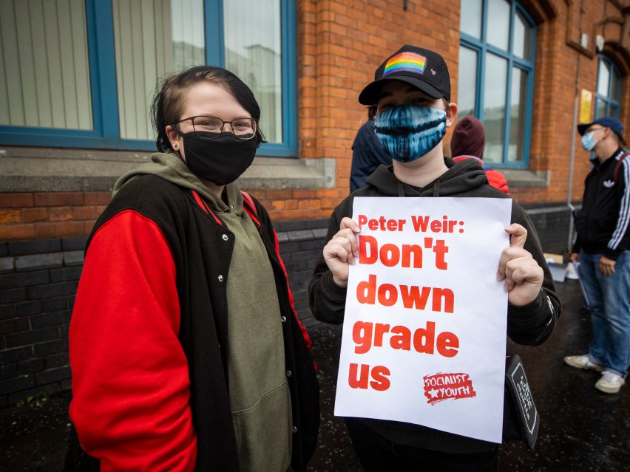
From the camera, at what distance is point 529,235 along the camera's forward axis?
1.22 m

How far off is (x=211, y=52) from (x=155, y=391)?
360cm

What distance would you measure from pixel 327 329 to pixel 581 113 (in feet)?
26.1

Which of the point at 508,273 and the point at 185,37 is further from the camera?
the point at 185,37

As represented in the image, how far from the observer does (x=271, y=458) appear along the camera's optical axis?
4.57ft

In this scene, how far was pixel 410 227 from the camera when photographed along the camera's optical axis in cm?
124

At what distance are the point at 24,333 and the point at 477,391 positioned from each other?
2975 mm

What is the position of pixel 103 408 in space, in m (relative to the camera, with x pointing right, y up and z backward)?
(-0.50, -0.41, -0.95)

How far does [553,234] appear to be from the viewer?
7947 millimetres

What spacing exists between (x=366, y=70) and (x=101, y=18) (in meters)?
2.55

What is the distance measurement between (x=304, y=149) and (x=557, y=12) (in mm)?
6587

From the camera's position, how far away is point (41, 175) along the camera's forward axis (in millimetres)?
2786

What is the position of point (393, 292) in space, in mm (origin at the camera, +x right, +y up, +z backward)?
(252, -183, -1245)

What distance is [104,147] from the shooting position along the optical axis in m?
3.26

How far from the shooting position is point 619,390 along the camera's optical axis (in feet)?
10.2

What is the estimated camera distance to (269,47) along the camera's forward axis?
4.20m

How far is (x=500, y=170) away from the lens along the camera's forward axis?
747 cm

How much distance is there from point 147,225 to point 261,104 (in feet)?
11.6

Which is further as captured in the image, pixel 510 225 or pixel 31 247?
pixel 31 247

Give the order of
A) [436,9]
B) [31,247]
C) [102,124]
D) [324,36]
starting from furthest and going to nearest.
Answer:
[436,9] > [324,36] > [102,124] > [31,247]

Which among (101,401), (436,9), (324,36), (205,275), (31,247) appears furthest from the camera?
(436,9)

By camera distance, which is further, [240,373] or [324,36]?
[324,36]

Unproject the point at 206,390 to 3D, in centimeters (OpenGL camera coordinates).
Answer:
(-31, -44, -112)
